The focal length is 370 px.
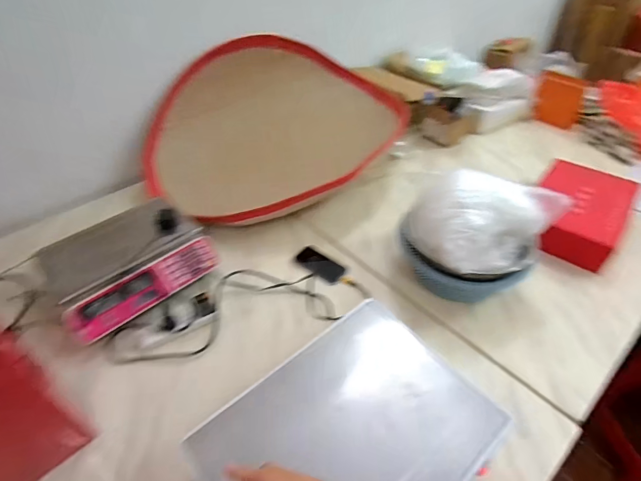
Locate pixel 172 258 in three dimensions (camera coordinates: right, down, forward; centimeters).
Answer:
(-36.6, 4.5, 92.1)

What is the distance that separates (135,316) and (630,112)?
1743 mm

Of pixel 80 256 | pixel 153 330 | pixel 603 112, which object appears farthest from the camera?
pixel 603 112

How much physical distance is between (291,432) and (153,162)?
0.985 m

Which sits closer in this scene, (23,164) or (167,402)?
(167,402)

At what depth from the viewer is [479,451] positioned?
0.552 metres

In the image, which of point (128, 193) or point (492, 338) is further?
point (128, 193)

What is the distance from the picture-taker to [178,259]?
36.49 inches

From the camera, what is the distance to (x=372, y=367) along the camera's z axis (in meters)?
0.644

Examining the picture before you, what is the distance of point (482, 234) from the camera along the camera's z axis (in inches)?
29.65

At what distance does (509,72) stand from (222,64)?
1130 mm

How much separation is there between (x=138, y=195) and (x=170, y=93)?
374 millimetres

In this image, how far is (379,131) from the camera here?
1.681 metres

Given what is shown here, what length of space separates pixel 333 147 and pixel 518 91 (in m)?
0.790

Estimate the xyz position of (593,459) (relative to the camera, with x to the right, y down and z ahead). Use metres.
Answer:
(0.956, 0.768, 1.299)

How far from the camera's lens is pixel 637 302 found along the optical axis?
2.951 feet

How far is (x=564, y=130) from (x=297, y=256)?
127.1cm

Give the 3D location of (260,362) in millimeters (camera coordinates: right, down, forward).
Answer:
(-132, 269, 818)

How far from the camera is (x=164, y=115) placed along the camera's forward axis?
4.154ft

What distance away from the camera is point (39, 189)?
4.132 ft

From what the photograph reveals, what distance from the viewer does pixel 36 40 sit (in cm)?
138.8

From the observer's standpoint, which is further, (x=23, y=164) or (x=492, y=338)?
(x=23, y=164)

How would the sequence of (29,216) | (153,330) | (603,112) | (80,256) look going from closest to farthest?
(153,330), (80,256), (29,216), (603,112)
